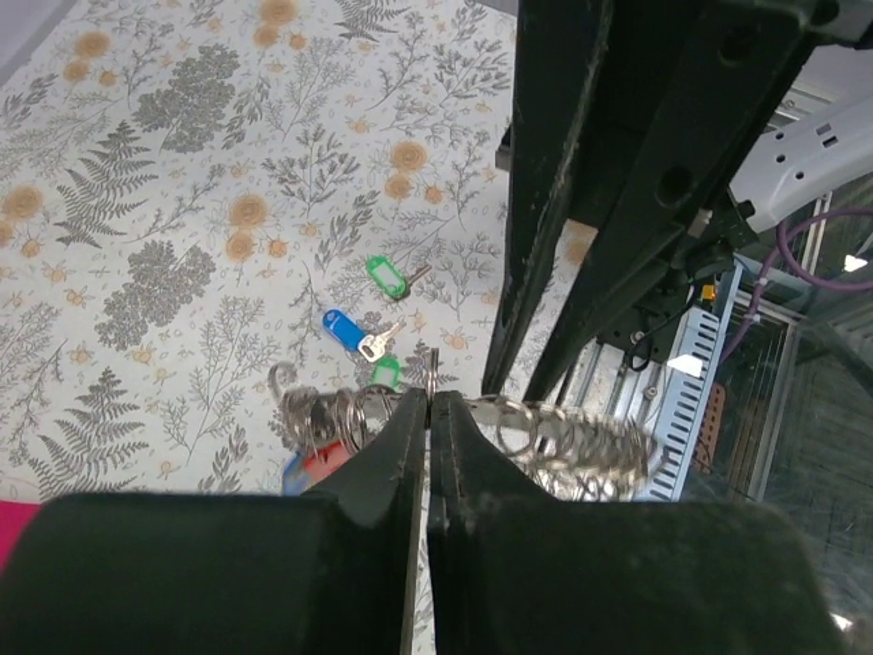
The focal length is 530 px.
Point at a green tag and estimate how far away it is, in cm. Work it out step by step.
Location: (389, 279)
Opposite edges: (368, 258), (404, 294)
Apparent size = sqrt((404 - 368)**2 + (294 - 258)**2) = 51 px
Actual size ~ 5.3 cm
Depth = focal length * actual size / apparent size = 530 * 5.3 / 51 = 55.1 cm
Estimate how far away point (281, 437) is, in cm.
48.6
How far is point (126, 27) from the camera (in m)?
0.63
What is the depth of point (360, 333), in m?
0.51
